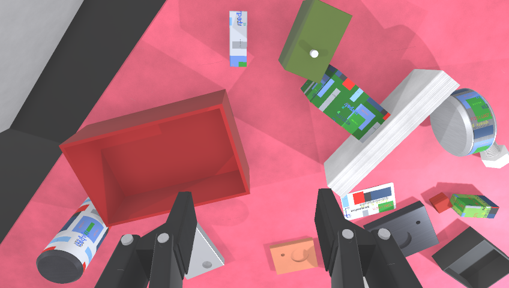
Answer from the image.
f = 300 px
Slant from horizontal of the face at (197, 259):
0 degrees
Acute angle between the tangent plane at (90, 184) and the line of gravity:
0 degrees
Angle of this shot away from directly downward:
24 degrees
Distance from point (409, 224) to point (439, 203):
2.3 inches
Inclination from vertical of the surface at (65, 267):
90 degrees
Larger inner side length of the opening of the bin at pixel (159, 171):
7.6 inches
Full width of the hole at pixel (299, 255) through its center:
1.3 inches
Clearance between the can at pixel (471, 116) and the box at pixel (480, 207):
4.2 inches
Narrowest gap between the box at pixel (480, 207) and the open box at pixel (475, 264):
1.7 inches
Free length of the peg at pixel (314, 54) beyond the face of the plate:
0.3 inches
